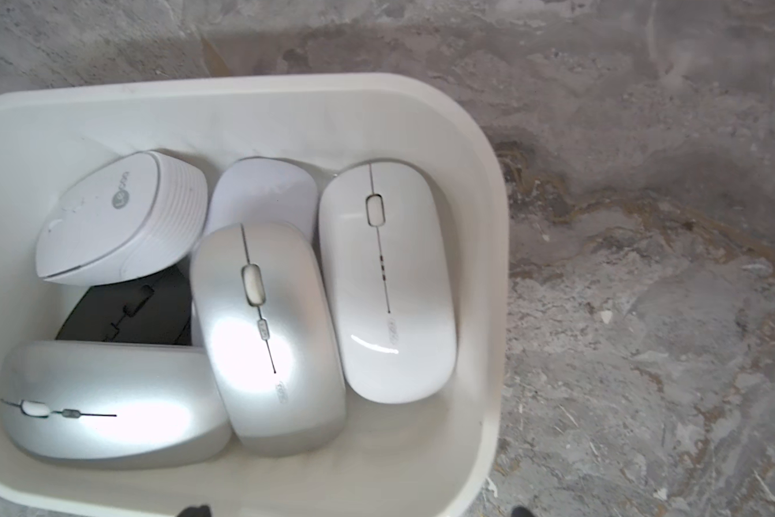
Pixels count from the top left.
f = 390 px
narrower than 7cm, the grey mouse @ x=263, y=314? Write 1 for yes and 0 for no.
1
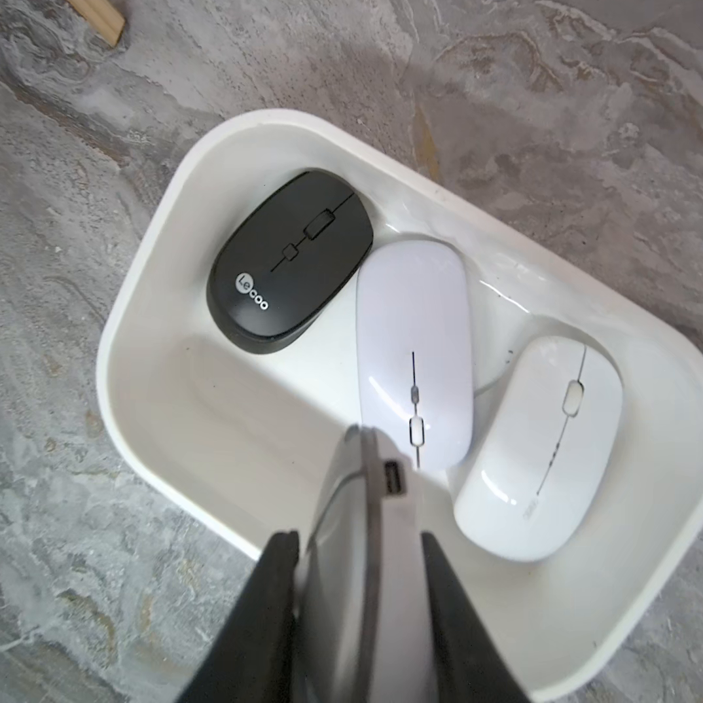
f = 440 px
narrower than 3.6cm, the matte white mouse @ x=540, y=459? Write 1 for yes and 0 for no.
0
